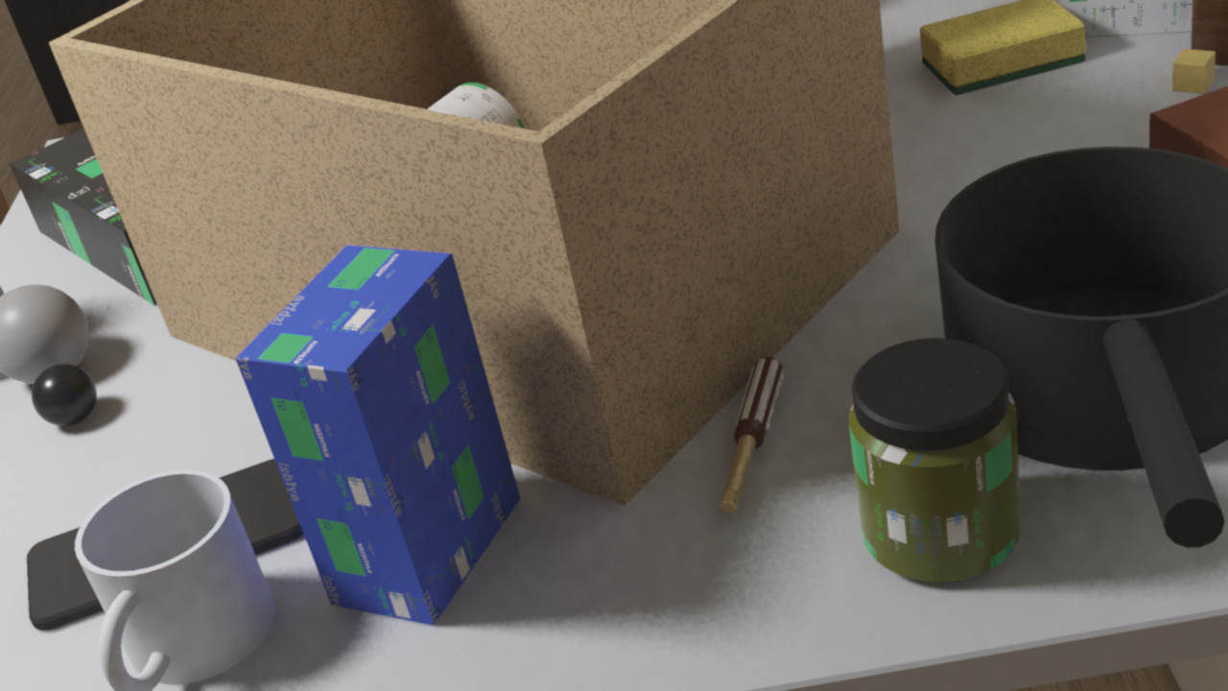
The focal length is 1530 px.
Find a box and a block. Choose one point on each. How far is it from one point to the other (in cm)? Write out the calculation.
Box: at (384, 429), depth ≈ 71.6 cm
Block: at (1193, 71), depth ≈ 107.2 cm
Gap in the image plane ≈ 56.2 cm
Depth gap = 107.2 - 71.6 = 35.6 cm
Total distance = √(gap in the image plane² + depth gap²) = √(56.2² + 35.6²) = 66.5 cm
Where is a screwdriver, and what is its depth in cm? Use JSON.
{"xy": [752, 425], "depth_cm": 83.5}
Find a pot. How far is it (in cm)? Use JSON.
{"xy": [1102, 265], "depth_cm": 89.5}
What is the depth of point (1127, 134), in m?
1.051
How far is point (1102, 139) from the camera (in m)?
1.052
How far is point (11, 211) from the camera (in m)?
1.274
